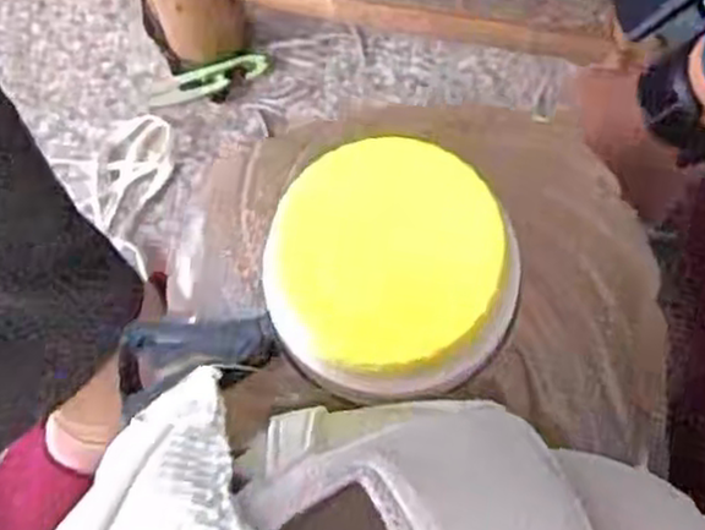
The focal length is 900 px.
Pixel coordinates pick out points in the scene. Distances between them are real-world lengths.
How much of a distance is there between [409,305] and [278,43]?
0.54 metres

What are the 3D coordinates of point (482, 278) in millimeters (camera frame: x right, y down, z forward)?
(31, 3, 213)

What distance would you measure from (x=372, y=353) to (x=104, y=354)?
0.33m

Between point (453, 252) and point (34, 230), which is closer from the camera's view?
point (453, 252)

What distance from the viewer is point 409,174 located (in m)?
0.22

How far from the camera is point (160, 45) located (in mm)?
713

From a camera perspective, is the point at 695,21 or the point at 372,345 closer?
the point at 372,345

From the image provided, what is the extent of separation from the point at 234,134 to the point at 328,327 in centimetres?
50.1

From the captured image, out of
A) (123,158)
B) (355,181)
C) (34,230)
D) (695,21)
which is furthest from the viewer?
(123,158)

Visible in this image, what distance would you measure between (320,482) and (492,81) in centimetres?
58.0

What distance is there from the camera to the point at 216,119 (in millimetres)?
697

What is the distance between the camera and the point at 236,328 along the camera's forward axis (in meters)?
0.27

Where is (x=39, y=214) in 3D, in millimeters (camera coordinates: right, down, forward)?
(-152, -24, 441)

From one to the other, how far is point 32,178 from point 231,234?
178 mm

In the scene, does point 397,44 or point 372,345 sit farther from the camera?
point 397,44

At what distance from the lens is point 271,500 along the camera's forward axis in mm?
156

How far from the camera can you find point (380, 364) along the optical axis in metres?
0.21

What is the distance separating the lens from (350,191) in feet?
0.73

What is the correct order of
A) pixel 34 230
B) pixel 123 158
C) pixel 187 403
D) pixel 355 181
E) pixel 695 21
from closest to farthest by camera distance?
pixel 187 403 → pixel 355 181 → pixel 695 21 → pixel 34 230 → pixel 123 158

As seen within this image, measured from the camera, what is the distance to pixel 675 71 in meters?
0.38

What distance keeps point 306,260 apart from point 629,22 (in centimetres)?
26.9

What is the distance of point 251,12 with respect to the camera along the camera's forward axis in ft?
2.35

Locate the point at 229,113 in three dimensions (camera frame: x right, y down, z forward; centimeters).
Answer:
(-9.5, -11.7, 70.0)
